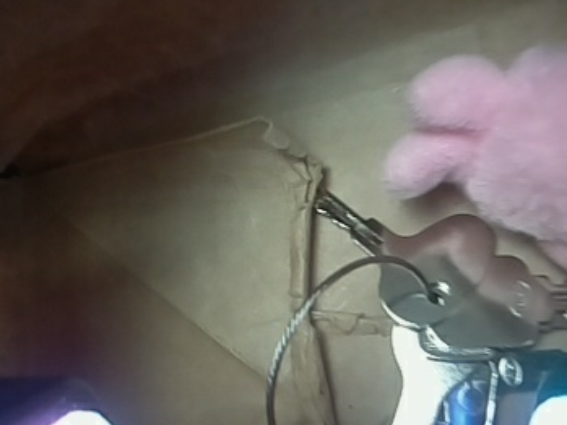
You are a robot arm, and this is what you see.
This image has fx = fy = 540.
Pixel (x=221, y=372) is less than 7.7 centimetres from camera, true?
Answer: nope
Give me the range from the camera to pixel (x=38, y=141). Measure in cm. Leave out the unit.
Answer: 15.8
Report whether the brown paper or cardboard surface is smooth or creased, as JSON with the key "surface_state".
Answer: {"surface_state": "creased"}
Please determine whether the keys at (x=439, y=364) is closer to the camera than pixel (x=108, y=390).
Answer: yep
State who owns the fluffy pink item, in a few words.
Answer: Can't tell from the photo.
Length of the straight line joining pixel (x=181, y=375) and the keys at (x=439, y=364) in cm? Leave out the unit.
Answer: 6.9
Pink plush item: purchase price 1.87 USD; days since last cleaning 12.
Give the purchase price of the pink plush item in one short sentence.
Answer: The pink plush item's purchase price is 1.87 USD.
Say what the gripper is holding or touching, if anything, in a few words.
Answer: Can't tell; no clear grip visible.
